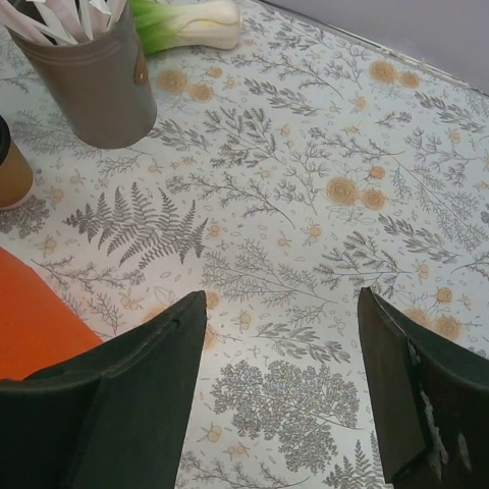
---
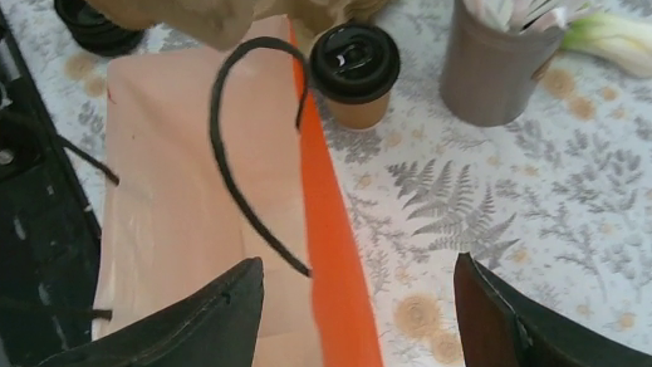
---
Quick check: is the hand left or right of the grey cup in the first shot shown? right
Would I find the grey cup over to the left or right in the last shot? right
